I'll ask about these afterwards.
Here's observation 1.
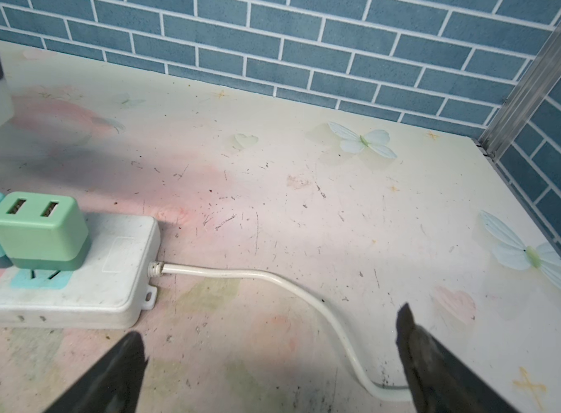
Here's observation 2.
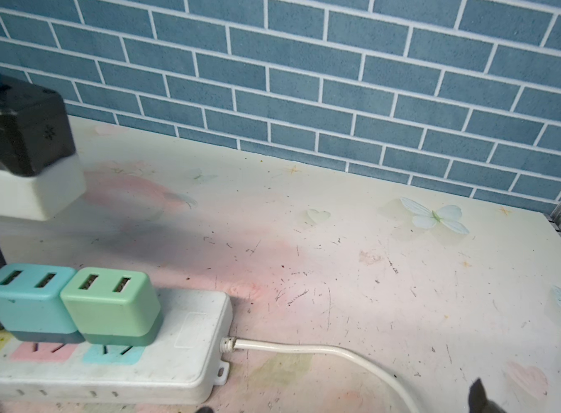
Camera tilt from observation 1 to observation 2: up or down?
Up.
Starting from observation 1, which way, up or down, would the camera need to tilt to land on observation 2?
Up.
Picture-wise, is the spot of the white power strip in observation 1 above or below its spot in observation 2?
Above.
